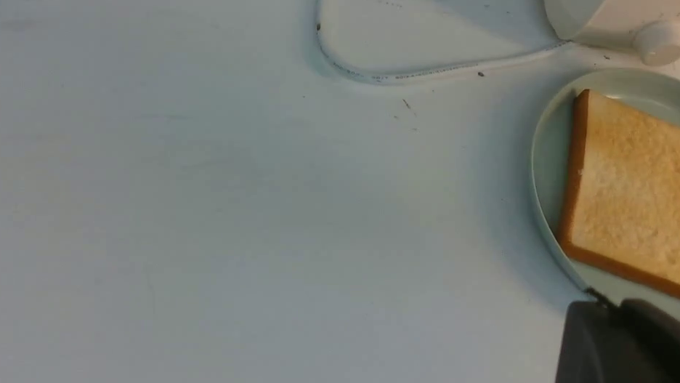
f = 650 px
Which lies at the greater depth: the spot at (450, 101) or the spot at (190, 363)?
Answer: The spot at (450, 101).
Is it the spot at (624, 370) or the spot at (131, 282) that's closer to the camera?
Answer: The spot at (624, 370).
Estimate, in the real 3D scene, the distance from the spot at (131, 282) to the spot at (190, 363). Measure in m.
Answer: 0.050 m.
